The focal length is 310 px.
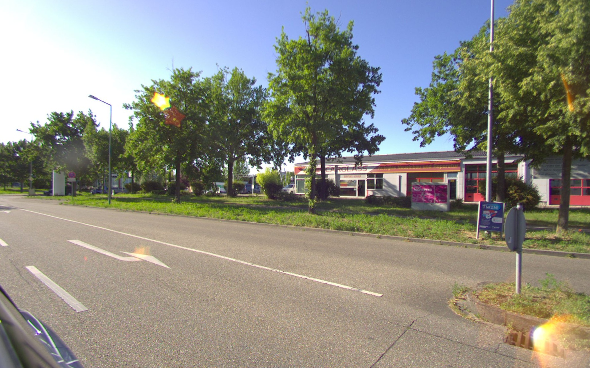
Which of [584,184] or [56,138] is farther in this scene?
[56,138]

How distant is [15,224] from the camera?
12.7 meters

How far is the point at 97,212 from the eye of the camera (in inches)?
828

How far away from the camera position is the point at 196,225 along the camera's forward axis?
1349 cm

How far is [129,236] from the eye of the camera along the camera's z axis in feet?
32.0

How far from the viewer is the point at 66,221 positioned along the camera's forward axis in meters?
14.1

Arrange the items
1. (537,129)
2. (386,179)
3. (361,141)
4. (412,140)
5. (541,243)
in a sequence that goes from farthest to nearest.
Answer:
(386,179) → (361,141) → (412,140) → (537,129) → (541,243)

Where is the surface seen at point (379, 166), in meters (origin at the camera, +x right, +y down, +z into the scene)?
(9.67, -1.70, 33.15)

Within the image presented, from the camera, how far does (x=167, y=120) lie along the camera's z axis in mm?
19748

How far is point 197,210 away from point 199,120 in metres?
5.96

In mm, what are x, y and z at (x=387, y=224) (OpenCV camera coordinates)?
(3861, 1616, 12224)

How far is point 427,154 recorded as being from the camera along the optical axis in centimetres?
3508

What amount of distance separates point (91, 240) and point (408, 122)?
18.4m

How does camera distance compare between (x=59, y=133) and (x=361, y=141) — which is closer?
(x=361, y=141)

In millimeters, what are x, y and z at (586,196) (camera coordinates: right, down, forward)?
(22380, 992, 23193)

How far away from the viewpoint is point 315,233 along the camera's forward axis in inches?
459

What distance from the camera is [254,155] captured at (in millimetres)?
28039

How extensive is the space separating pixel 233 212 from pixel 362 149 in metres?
10.3

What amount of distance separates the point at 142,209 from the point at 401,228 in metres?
17.2

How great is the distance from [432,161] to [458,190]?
3.53 metres

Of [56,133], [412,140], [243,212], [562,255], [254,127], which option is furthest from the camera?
[56,133]

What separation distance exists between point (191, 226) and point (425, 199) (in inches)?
518
